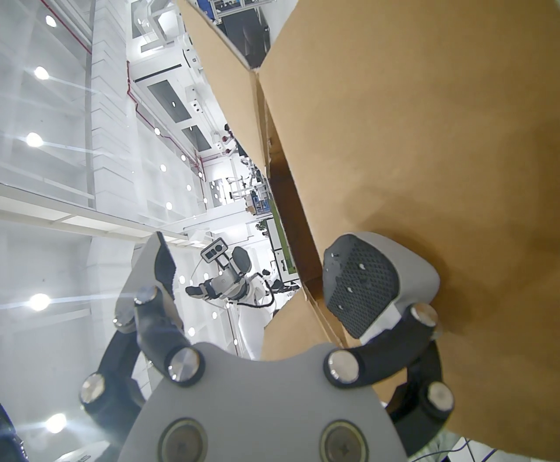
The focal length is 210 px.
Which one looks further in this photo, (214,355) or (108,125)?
(108,125)

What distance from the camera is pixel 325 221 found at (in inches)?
5.15

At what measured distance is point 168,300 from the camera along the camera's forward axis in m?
0.08

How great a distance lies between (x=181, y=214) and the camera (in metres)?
5.64

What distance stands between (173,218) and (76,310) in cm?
269.7

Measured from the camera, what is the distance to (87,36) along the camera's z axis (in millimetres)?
3775

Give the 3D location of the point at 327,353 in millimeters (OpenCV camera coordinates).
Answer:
(17, 40, 61)

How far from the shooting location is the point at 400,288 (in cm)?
7.2

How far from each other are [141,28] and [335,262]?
6.80m

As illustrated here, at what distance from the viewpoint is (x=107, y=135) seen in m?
3.88

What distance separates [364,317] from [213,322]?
21.901 feet

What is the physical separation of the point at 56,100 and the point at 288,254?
4.60 m

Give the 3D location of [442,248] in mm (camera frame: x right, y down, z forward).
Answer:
(66, 11, 77)

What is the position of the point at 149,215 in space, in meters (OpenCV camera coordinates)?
(-2.656, -0.111, 4.508)

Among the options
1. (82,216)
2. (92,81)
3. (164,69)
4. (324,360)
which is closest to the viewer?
(324,360)

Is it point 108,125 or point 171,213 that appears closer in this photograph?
point 108,125

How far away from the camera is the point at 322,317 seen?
26.3 cm

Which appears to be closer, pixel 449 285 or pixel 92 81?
pixel 449 285

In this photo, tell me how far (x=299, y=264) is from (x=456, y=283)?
297mm

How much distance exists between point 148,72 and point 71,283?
192.04 inches

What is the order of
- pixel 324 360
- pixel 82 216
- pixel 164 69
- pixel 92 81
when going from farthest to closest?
pixel 164 69
pixel 92 81
pixel 82 216
pixel 324 360

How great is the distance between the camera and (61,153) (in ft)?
10.57

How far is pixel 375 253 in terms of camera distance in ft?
0.27
